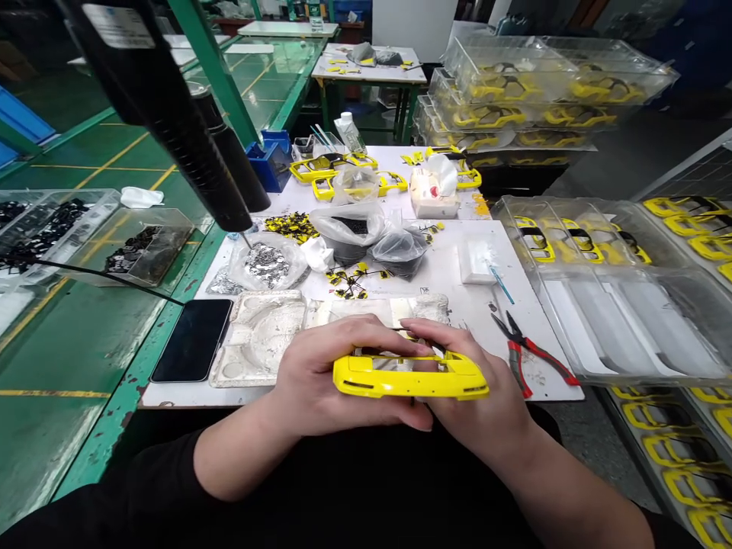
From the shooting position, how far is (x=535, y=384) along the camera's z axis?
13.29 inches

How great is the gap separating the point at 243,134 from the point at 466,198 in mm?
611

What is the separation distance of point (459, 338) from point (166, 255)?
0.554 metres

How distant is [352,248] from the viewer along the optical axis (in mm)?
437

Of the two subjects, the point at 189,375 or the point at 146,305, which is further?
the point at 146,305

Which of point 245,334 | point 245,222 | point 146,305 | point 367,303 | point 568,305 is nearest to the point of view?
point 245,222

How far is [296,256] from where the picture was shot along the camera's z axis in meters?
0.435

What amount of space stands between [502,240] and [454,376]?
0.475 m

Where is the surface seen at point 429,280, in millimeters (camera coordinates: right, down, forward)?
(121, 15, 449)

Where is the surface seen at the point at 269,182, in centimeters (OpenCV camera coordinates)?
(-23.3, -29.7, 60.1)

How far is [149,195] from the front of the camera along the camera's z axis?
0.606m

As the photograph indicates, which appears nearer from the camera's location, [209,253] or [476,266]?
[476,266]

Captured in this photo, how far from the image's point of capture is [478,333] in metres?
0.380

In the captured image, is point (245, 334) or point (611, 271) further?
point (611, 271)

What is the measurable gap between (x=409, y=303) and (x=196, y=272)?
408mm

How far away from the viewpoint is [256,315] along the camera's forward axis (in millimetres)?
348

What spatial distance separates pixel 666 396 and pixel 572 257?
0.938 m

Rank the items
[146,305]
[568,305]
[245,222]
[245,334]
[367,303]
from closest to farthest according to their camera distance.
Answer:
[245,222] < [245,334] < [367,303] < [146,305] < [568,305]

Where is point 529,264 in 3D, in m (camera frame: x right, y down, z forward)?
(0.390, -0.029, 0.557)

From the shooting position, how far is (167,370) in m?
0.357

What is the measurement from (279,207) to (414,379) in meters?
0.599

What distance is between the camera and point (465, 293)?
16.89 inches

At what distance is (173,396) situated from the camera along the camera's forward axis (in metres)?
0.336
